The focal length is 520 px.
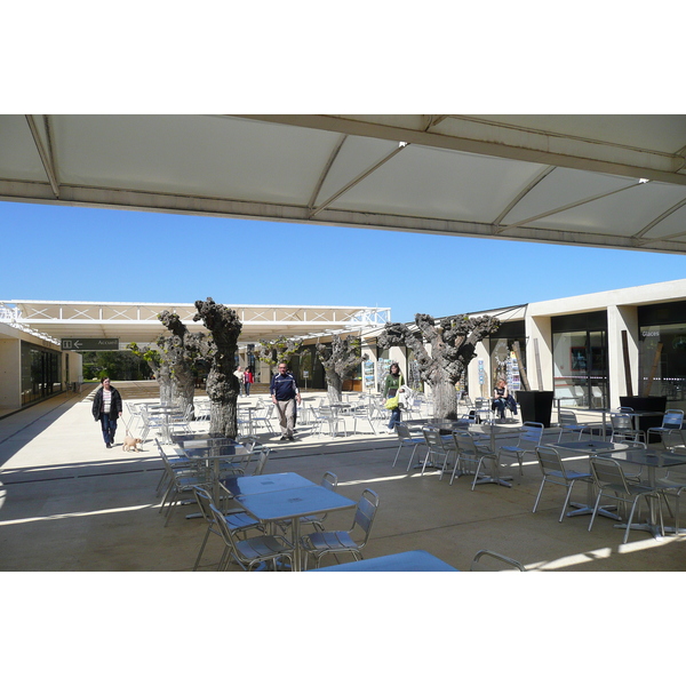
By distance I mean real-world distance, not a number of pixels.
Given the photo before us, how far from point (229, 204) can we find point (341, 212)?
1120mm

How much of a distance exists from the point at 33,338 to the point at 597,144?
25.0 meters

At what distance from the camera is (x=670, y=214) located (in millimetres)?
6023

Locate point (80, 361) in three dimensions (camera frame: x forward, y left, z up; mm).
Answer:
(39531, 19865, -1428)

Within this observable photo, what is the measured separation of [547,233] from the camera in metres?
6.34

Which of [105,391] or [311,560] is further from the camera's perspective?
[105,391]

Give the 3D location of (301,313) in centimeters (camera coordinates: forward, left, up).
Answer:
(2606, 208, 146)

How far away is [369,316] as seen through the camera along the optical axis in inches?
1029

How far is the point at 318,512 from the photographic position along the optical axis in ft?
10.6

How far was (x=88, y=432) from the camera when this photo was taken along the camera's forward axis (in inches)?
508

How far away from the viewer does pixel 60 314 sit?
2198 centimetres

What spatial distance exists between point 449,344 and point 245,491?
27.4ft

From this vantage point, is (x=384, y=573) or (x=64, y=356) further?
(x=64, y=356)

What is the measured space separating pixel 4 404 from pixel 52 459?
514 inches

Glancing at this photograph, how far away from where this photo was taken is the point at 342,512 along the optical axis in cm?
559

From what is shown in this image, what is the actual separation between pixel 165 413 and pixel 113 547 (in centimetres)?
766

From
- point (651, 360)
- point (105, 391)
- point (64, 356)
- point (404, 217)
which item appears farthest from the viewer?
point (64, 356)

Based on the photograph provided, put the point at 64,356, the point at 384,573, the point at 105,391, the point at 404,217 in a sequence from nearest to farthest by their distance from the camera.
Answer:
1. the point at 384,573
2. the point at 404,217
3. the point at 105,391
4. the point at 64,356

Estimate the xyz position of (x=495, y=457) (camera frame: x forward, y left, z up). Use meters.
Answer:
(6.91, -2.02, -1.52)

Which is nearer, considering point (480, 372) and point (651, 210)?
point (651, 210)

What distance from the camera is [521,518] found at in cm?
530

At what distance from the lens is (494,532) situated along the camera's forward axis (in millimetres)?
4812

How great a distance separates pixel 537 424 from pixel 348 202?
16.8ft
